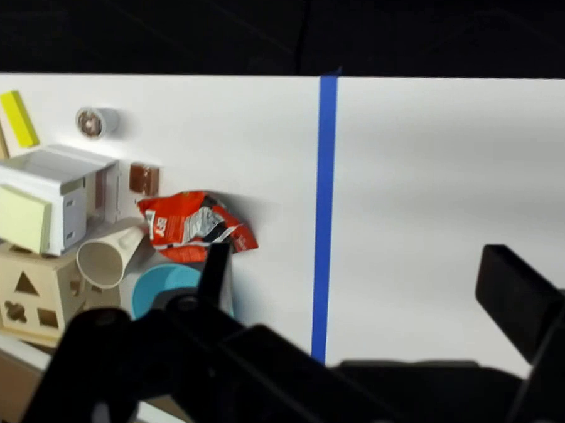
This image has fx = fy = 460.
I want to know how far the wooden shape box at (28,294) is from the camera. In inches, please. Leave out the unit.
26.1
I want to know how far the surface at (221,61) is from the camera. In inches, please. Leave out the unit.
59.0
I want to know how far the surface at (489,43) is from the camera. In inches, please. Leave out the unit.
50.1
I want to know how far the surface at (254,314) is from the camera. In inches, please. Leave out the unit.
29.4
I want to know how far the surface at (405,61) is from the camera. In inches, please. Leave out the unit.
52.8
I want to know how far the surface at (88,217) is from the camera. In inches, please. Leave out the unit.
26.7
